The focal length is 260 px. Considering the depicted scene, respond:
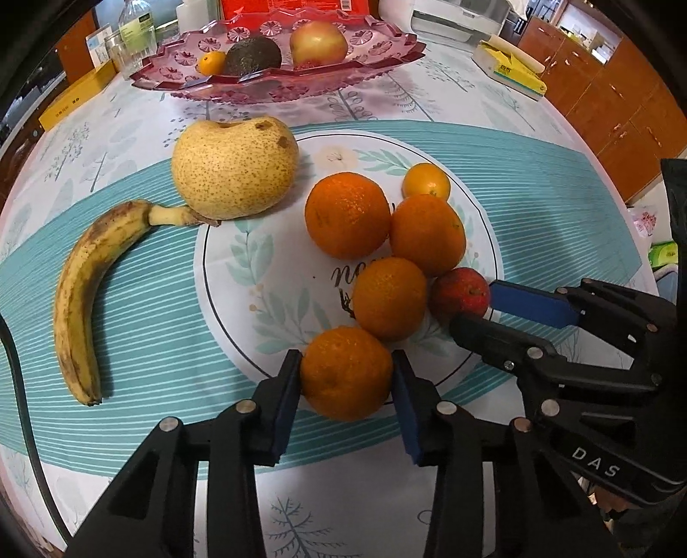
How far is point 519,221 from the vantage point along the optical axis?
18.1cm

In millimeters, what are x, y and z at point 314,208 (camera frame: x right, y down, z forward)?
(-13, -39, 122)

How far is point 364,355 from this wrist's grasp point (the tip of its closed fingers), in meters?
0.032

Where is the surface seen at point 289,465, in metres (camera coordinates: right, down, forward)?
(-0.026, 0.088, 0.110)

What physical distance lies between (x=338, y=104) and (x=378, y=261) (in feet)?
0.600

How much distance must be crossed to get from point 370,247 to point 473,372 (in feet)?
0.311

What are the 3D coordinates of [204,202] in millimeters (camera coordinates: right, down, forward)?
(-68, -44, 114)

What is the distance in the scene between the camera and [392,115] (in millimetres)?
204

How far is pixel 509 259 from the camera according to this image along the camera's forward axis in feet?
0.545

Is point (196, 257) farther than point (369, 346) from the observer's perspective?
Yes

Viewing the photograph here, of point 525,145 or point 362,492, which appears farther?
point 525,145

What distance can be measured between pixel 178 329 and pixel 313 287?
0.080 meters

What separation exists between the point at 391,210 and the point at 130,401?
203 mm

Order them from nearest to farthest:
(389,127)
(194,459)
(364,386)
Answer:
(194,459) < (364,386) < (389,127)

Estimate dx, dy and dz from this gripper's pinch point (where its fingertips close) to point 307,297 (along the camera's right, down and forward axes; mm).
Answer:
(-18, -31, 9)

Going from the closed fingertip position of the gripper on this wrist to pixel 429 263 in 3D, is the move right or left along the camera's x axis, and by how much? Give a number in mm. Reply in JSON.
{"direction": "right", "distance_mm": 44}

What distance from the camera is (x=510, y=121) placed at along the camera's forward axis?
248 millimetres

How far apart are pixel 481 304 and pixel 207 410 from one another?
0.152 meters

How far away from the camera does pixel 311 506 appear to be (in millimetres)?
103

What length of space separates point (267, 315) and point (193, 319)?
43mm

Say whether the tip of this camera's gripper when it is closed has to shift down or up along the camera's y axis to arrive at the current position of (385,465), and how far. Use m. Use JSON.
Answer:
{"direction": "down", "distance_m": 0.056}

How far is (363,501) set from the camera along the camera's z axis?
107 millimetres

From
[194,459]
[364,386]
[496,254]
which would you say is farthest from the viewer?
[496,254]

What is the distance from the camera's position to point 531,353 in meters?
0.081

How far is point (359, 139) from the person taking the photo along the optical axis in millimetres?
186

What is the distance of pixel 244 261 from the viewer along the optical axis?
0.466ft

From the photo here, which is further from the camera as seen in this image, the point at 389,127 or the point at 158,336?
the point at 389,127
